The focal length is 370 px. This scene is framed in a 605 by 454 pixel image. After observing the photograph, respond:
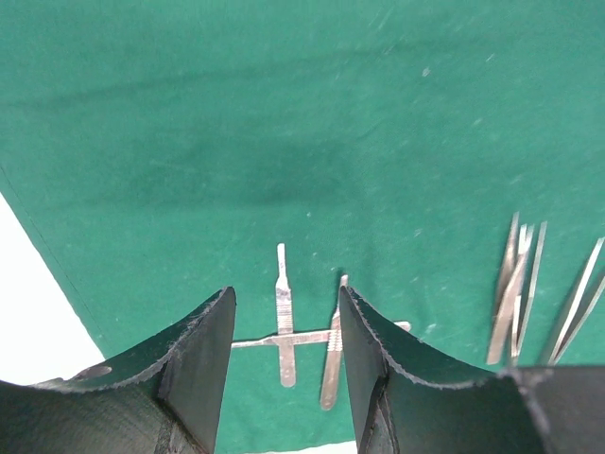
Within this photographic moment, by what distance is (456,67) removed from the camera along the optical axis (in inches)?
6.92

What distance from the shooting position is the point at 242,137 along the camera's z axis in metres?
0.185

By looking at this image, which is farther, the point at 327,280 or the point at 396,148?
the point at 327,280

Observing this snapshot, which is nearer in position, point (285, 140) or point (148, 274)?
point (285, 140)

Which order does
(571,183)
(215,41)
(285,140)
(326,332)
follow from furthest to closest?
(326,332) > (571,183) > (285,140) > (215,41)

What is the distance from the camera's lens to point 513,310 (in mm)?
250

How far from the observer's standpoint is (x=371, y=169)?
0.197 metres

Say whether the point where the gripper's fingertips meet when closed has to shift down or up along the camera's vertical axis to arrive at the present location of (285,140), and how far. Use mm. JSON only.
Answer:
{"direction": "up", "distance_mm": 70}

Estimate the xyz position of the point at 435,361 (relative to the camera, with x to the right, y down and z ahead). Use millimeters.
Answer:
(26, 27, 75)

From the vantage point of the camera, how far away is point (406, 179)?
202mm

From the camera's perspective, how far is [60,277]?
217mm

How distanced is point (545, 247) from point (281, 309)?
0.173m

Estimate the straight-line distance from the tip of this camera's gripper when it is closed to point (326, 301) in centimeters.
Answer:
9.6

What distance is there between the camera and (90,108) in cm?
17.3

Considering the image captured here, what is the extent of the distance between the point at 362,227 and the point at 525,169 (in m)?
0.096

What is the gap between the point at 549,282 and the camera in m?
0.245

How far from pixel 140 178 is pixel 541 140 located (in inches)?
8.42

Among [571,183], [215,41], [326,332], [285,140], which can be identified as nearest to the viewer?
[215,41]

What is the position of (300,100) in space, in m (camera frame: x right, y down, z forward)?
(-0.004, -0.063, 0.178)

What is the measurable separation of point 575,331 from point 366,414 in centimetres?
25.2

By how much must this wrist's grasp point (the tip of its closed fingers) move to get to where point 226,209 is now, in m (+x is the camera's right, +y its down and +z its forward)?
(-0.037, -0.036, 0.055)

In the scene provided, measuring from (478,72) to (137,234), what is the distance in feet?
0.649

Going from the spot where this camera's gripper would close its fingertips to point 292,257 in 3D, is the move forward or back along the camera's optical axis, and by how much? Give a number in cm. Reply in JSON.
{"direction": "forward", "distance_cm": 7.3}

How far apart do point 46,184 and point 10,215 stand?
3.0cm

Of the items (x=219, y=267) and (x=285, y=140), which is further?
(x=219, y=267)

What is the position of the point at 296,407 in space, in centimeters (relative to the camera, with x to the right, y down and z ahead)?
(-1.0, 14.0, 28.9)

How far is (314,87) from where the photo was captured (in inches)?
6.92
